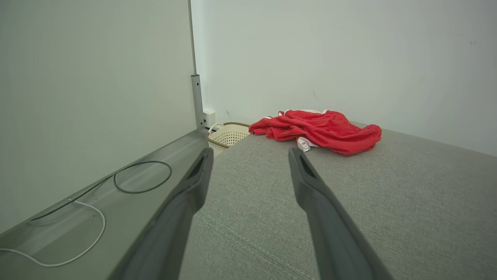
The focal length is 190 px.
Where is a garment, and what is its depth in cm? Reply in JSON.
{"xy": [318, 130], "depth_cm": 36.0}
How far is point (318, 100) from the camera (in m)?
0.729
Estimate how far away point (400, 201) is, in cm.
25.7
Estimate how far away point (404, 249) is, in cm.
20.6
